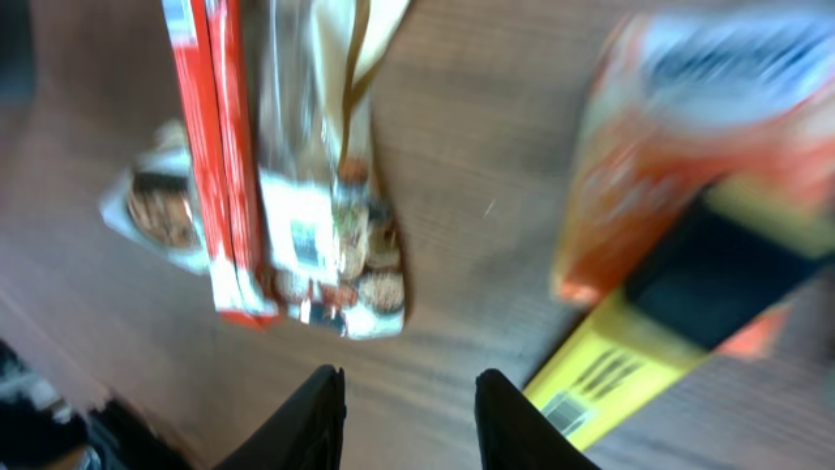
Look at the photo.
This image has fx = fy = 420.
Q: Which side should I shove the orange Kleenex tissue pack from, right or left, so it slides out of the frame across the closer side edge?
A: left
Q: Does the right half of the photo contain less or more of the orange Kleenex tissue pack than the left half?
A: more
